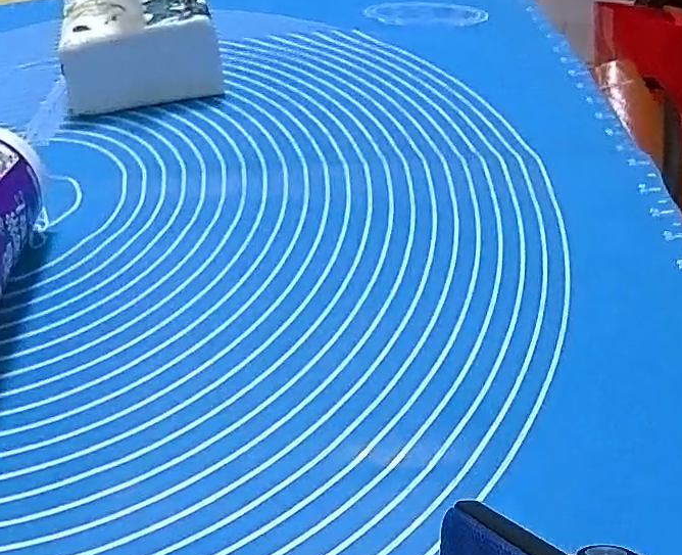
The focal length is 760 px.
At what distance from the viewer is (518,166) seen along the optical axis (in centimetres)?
37.6

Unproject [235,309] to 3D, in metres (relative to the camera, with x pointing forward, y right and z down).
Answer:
(0.295, -0.041, 0.012)

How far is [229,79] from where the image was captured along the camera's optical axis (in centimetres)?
46.0

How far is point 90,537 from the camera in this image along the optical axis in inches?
8.44

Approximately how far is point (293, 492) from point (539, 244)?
0.162m

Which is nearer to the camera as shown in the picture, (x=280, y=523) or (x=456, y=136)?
(x=280, y=523)

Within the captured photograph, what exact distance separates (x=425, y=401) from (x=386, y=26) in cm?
34.8

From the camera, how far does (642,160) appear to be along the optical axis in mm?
384

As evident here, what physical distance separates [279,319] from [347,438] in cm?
6.3

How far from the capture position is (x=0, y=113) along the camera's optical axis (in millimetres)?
441

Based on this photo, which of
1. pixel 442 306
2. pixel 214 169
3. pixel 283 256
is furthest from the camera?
pixel 214 169

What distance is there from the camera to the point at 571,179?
0.369 meters

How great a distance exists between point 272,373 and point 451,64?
28.2cm

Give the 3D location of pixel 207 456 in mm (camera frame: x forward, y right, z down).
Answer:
(240, -43, 58)

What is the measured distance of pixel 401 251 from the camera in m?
0.323

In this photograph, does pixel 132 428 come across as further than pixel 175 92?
No

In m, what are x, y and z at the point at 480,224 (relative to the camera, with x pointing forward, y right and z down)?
(0.339, 0.063, -0.024)

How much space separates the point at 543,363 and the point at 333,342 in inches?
3.09

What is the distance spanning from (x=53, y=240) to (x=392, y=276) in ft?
0.505

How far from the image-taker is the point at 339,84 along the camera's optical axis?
45.1 cm

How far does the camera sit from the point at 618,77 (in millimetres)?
687

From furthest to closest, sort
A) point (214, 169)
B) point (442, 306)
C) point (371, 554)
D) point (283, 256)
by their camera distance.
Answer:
point (214, 169), point (283, 256), point (442, 306), point (371, 554)

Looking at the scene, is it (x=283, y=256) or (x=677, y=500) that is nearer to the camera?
(x=677, y=500)
